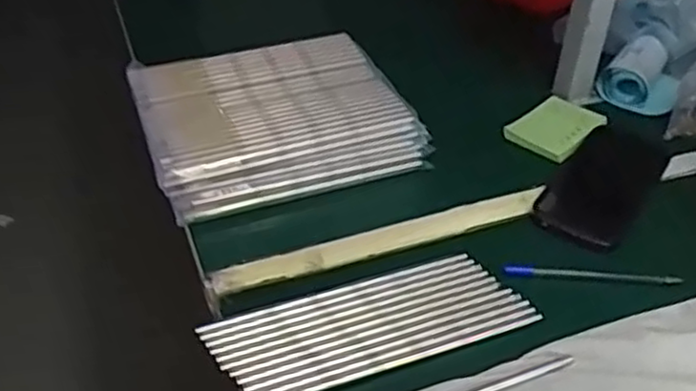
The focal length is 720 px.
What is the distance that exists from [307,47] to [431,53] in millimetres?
554

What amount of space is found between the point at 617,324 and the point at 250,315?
0.919 ft

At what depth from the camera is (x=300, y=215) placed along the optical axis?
27.10 inches

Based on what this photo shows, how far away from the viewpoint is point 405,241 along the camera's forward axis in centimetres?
63.9

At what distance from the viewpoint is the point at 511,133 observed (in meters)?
0.745

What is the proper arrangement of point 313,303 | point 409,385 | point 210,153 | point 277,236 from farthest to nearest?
point 277,236
point 210,153
point 313,303
point 409,385

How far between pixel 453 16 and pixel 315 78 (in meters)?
0.602

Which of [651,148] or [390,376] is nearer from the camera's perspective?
[390,376]

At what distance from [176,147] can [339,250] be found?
6.75 inches

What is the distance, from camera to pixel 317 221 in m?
0.696

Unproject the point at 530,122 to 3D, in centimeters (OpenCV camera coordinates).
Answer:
(19.3, -7.7, 76.0)

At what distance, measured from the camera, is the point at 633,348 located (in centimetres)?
53.0

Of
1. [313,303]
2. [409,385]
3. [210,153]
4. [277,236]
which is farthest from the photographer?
[277,236]

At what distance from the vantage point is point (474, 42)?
1.274 metres

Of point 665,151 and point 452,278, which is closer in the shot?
point 452,278

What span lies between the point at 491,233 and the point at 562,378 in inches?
6.54

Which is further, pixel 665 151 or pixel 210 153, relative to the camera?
pixel 665 151

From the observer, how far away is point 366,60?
2.472 ft

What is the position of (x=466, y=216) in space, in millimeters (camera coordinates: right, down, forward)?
(109, 20, 663)

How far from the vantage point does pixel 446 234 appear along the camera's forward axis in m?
0.649

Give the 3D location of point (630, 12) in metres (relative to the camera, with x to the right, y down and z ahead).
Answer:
(0.333, -0.216, 0.847)

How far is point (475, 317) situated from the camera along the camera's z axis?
567 mm

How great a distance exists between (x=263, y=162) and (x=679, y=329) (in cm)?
37.1
